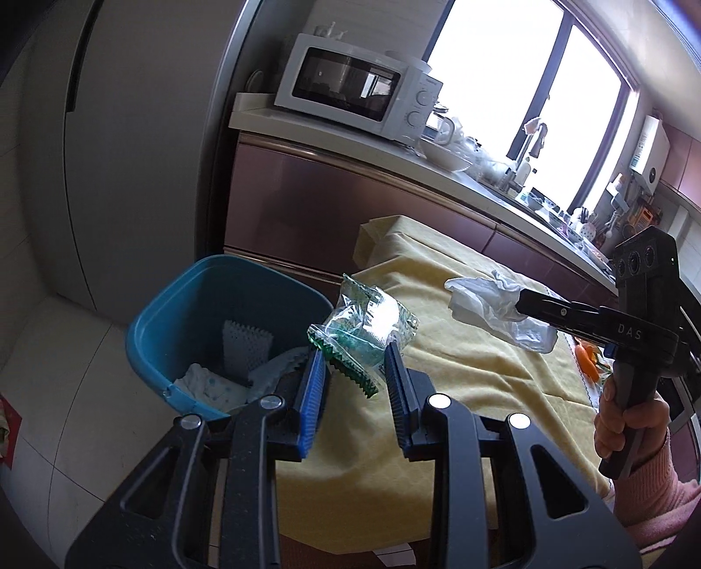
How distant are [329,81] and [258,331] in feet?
2.272

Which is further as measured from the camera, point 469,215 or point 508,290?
point 469,215

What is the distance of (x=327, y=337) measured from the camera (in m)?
0.129

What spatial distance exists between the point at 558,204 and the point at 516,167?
2.237 feet

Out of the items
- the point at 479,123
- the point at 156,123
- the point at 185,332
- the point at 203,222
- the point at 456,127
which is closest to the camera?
the point at 185,332

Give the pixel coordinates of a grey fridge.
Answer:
[132, 153]

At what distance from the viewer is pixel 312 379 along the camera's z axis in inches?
3.76

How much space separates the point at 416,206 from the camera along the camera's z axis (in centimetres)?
64.9

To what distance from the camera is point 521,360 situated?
0.279m

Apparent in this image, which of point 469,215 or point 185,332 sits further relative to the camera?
point 469,215

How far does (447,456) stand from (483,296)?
6.21 inches

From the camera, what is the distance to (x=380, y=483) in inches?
5.14

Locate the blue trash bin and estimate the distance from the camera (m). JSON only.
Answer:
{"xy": [175, 315], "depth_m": 0.266}

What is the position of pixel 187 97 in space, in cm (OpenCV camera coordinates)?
(-33.0, -36.9, 36.4)

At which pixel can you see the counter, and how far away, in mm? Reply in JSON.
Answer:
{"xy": [409, 162], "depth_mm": 577}

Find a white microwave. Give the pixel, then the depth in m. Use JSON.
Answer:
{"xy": [355, 88], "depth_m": 0.622}

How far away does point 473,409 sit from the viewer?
19.4cm

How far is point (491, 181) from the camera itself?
108.7cm

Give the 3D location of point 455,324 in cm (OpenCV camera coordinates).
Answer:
(11.6, 4.8, 28.6)

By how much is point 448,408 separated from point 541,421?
0.243m

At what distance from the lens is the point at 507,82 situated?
3.017ft

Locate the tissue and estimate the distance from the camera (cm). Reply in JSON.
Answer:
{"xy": [482, 302], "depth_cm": 18.8}
